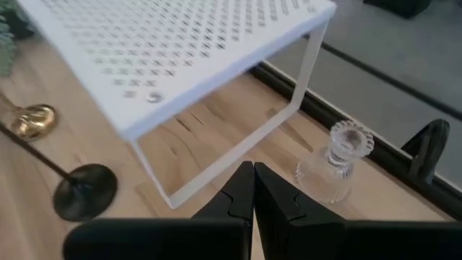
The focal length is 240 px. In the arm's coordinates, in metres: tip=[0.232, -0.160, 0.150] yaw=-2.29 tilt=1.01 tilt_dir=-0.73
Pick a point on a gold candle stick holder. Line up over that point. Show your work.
Gold candle stick holder: at (34, 122)
Going straight down, the gripper lands at: (242, 247)
Error right in the image: about -0.281 m
Error up in the image: about 0.151 m
Image right, in the arm's axes = (cos(yaw), sin(yaw)) = (cos(-2.29), sin(-2.29)) = (-0.659, -0.752)
Image up, in the arm's axes = (-sin(yaw), cos(yaw)) = (0.752, -0.659)
Move = error right * image right + error up * image up = -0.281 * (-0.659, -0.752) + 0.151 * (0.752, -0.659) = (0.299, 0.112) m
New position = tip + move = (0.232, -0.160) + (0.299, 0.112) = (0.531, -0.048) m
Distance to move = sqrt(0.299^2 + 0.112^2) = 0.319 m
Lined up to begin with (within 0.02 m)? 0.319 >= 0.02, so no
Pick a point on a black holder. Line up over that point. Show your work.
Black holder: at (85, 191)
Going straight down, the gripper lands at: (242, 247)
Error right in the image: about -0.171 m
Error up in the image: about 0.051 m
Image right, in the arm's axes = (cos(yaw), sin(yaw)) = (cos(-2.29), sin(-2.29)) = (-0.659, -0.752)
Image up, in the arm's axes = (-sin(yaw), cos(yaw)) = (0.752, -0.659)
Move = error right * image right + error up * image up = -0.171 * (-0.659, -0.752) + 0.051 * (0.752, -0.659) = (0.151, 0.095) m
New position = tip + move = (0.232, -0.160) + (0.151, 0.095) = (0.383, -0.065) m
Distance to move = sqrt(0.151^2 + 0.095^2) = 0.178 m
Lined up to begin with (within 0.02 m)? 0.178 >= 0.02, so no
